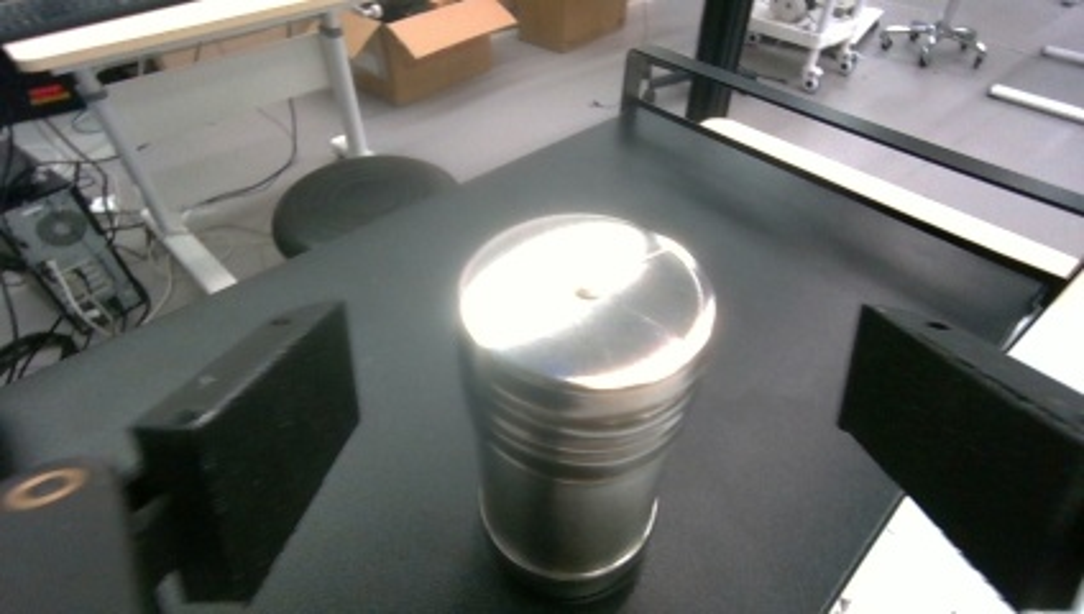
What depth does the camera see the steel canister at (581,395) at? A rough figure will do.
Approximately 0.07 m
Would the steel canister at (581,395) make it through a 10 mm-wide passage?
Nope
